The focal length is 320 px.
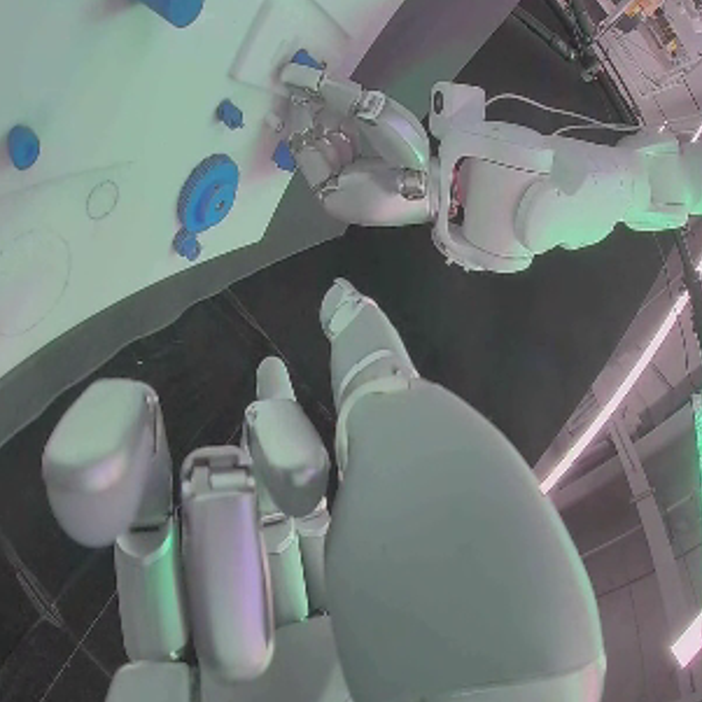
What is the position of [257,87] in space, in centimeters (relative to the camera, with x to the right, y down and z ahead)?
(-7.2, -16.9, 21.6)

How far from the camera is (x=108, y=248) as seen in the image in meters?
0.187

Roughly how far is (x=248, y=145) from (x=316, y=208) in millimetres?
281

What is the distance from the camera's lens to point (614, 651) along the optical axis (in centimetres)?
142.9

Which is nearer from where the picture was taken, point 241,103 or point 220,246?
point 241,103

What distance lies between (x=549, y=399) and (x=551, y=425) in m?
0.092

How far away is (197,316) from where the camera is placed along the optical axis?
0.728 metres

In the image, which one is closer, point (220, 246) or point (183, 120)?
point (183, 120)

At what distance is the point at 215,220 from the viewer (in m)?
0.264

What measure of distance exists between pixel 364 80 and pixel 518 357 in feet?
3.181

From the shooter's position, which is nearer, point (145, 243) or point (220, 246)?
point (145, 243)

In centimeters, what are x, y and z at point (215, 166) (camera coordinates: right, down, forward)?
(-10.7, -12.2, 23.0)

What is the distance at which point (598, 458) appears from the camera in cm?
223.3

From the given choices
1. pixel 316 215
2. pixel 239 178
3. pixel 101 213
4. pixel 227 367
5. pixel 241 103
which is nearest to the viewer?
pixel 101 213

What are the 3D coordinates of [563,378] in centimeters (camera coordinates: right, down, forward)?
(83.8, 5.8, 107.4)

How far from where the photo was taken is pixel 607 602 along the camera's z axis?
1701 mm

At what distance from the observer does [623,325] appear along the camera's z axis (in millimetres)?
1065

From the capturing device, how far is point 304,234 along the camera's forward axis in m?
0.587

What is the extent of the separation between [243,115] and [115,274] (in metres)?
0.142

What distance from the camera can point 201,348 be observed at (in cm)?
72.5

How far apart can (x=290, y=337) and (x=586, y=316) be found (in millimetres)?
1121

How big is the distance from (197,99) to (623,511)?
312.3 cm

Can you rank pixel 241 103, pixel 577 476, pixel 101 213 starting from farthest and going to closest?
pixel 577 476 > pixel 241 103 > pixel 101 213
